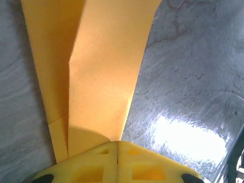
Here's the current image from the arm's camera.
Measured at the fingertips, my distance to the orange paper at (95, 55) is 4.7cm.
